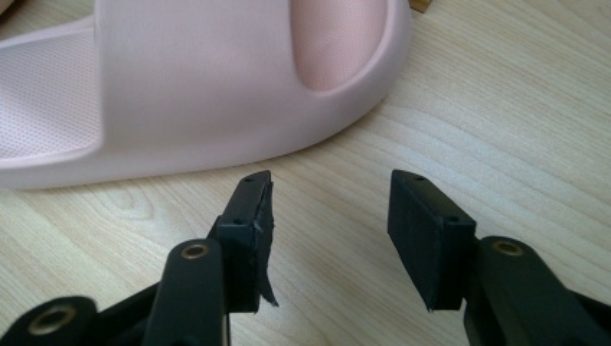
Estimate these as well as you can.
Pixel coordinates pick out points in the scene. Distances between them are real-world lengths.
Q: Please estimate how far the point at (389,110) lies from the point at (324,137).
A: 1.7in
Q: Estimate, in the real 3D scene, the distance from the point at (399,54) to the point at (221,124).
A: 3.5in
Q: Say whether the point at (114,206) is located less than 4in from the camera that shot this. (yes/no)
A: no
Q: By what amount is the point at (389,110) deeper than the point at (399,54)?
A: 1.1in
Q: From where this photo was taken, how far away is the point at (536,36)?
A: 6.9in
